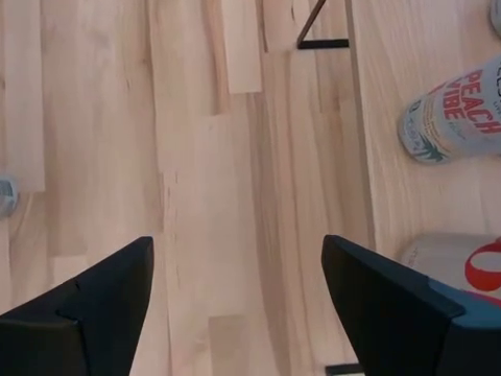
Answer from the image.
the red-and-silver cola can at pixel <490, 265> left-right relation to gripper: right
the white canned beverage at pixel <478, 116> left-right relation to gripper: right
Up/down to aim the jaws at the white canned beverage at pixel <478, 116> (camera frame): up
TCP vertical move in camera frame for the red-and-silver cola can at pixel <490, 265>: down
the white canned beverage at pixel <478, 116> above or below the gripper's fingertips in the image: above
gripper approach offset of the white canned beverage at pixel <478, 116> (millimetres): 100
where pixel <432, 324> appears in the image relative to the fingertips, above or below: below
